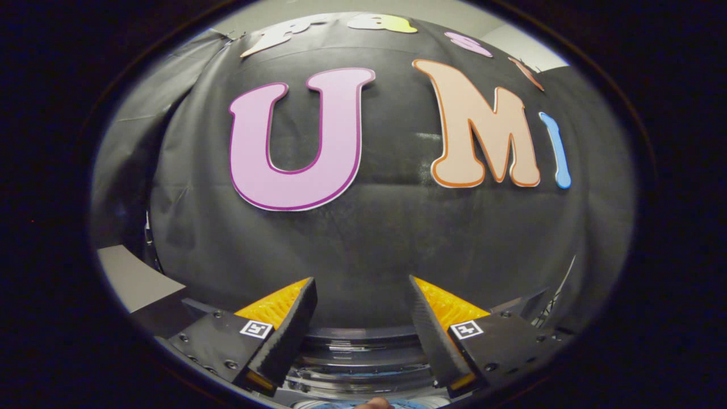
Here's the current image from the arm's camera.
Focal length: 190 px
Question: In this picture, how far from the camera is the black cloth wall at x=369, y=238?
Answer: 301mm.

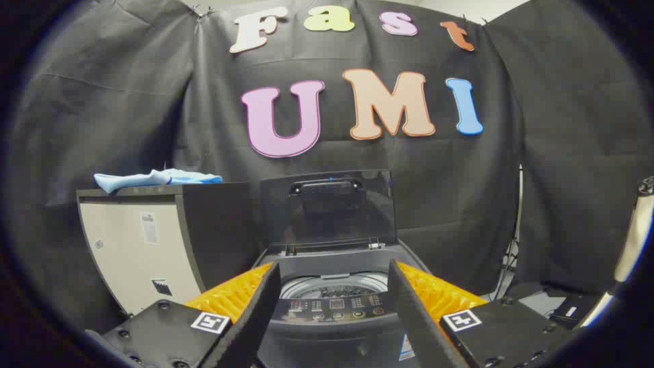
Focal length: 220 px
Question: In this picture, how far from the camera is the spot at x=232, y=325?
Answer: 65mm.

